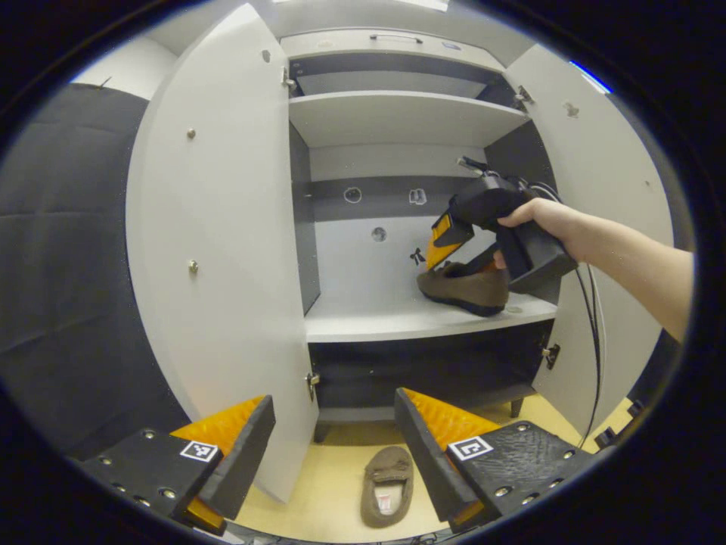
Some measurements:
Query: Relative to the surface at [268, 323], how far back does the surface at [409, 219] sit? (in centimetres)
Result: About 37.0 cm further away.
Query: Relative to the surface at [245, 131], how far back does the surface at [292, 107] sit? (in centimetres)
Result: About 15.2 cm further away.
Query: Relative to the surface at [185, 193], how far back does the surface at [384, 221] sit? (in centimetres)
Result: About 48.7 cm further away.
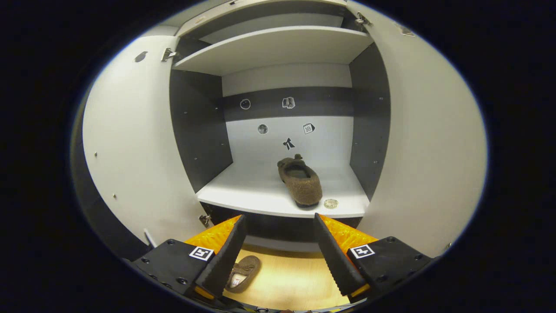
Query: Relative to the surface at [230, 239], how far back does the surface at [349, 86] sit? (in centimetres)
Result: About 29.2 cm further away.
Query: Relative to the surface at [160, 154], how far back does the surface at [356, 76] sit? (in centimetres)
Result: About 7.5 cm further away.
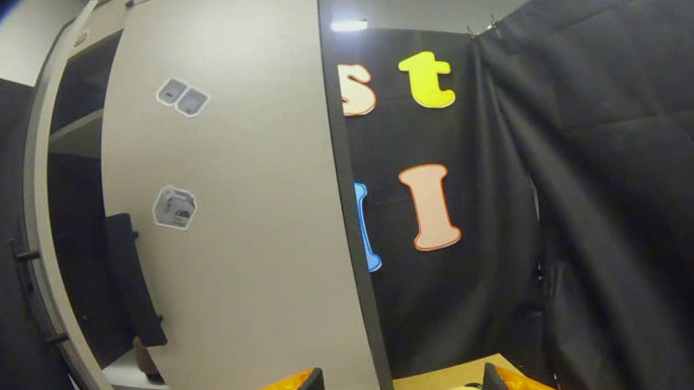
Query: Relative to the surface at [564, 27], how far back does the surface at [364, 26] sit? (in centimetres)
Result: About 48.0 cm further away.
